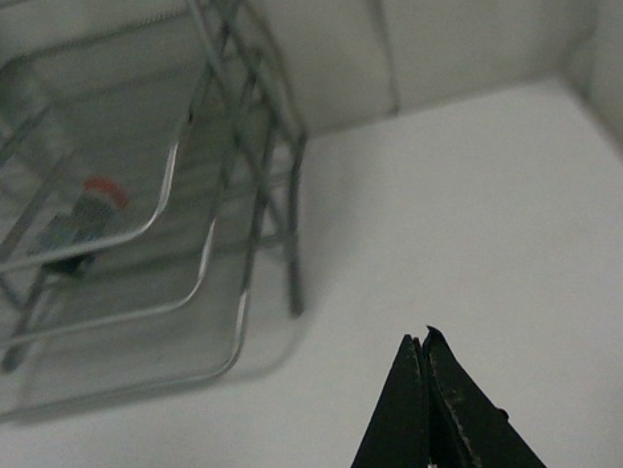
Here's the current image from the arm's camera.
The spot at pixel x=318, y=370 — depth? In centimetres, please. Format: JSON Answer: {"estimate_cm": 40.3}
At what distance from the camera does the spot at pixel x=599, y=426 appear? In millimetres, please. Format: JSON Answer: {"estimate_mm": 312}
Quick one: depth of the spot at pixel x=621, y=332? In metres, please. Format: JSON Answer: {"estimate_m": 0.351}
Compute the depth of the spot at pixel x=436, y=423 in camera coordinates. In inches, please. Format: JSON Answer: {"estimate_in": 3.1}
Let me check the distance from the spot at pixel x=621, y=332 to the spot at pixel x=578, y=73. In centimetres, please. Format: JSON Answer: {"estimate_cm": 34.7}
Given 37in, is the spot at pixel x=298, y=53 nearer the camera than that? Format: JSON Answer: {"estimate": true}
